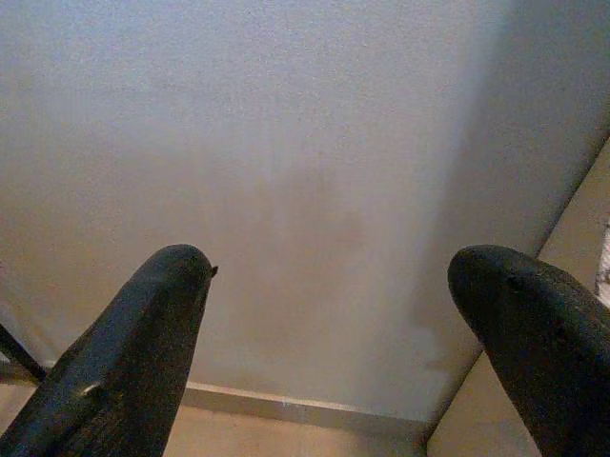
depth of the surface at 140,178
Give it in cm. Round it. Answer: 44
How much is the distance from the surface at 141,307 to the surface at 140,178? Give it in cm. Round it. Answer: 41
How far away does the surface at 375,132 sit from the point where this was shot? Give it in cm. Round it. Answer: 36
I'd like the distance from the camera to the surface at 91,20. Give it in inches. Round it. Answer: 13
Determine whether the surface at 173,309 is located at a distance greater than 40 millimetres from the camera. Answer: Yes
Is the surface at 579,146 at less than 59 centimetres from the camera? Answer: Yes
